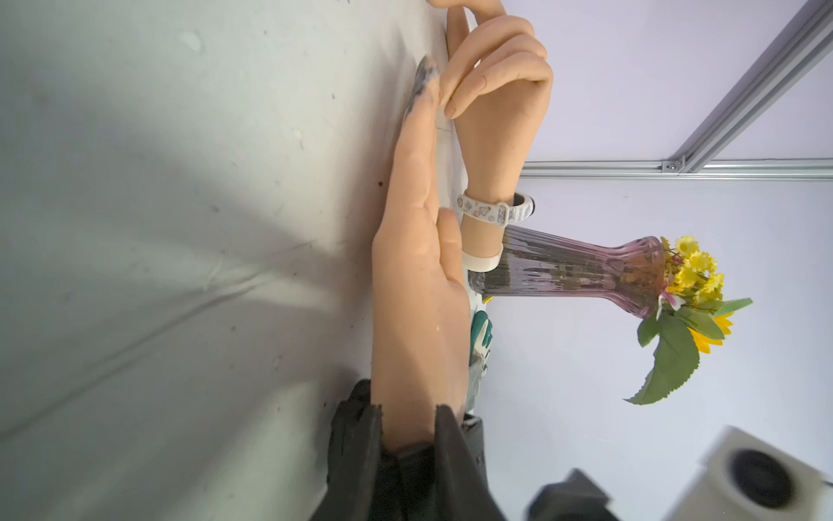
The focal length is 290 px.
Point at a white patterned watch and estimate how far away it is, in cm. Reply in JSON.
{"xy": [499, 214], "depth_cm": 24.8}
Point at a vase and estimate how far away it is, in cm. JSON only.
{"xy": [548, 265], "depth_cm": 39.6}
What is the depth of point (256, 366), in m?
0.089
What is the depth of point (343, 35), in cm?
10.6
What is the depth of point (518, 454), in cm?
67.3
